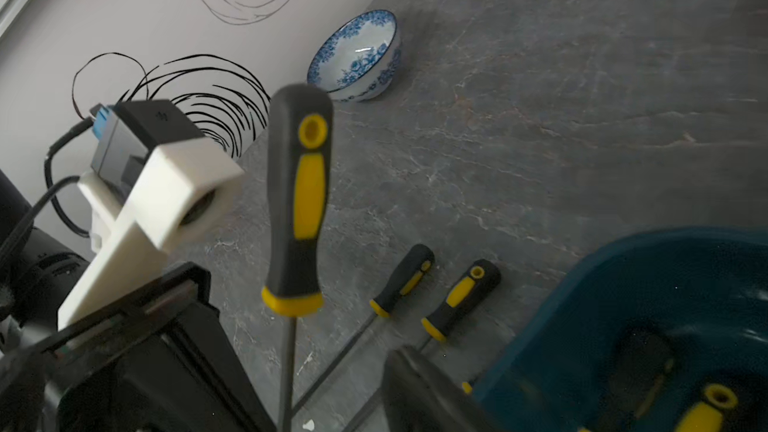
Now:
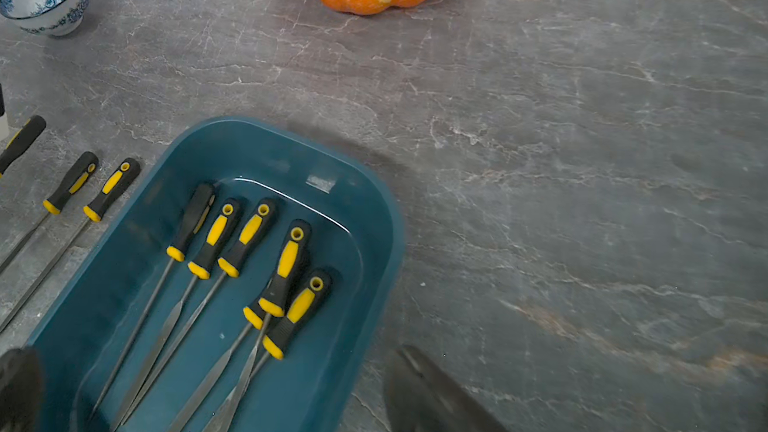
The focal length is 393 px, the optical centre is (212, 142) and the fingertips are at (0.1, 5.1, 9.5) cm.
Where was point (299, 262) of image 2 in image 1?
out of view
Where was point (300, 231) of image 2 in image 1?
out of view
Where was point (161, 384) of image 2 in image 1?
out of view
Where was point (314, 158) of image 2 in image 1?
out of view
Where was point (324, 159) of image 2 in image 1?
out of view
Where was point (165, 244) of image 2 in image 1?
[572, 419]
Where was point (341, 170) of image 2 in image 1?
out of view
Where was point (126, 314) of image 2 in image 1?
out of view
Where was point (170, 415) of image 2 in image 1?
out of view
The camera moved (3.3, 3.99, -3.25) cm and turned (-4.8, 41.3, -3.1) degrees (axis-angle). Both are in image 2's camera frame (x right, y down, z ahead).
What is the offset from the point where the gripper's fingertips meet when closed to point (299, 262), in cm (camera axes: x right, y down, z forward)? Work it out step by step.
Match in image 1: out of view, so can't triangulate
Depth by eye: about 26.3 cm
Right of the camera: about 5.9 cm
Down from the camera: about 7.5 cm
From the fingertips = (right, down, depth) - fingertips = (5.9, 7.5, 26.3) - (0.1, 5.1, 9.5) = (5.8, 2.4, 16.8) cm
Is that point where the fingertips would close? no
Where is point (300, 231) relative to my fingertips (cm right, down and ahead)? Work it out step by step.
Match in image 1: out of view, so can't triangulate
Depth by eye: about 27.0 cm
Right of the camera: about 6.1 cm
Down from the camera: about 5.7 cm
From the fingertips = (right, down, depth) - fingertips = (6.1, 5.7, 27.0) - (0.1, 5.1, 9.5) = (6.0, 0.6, 17.5) cm
Is that point where the fingertips would close? no
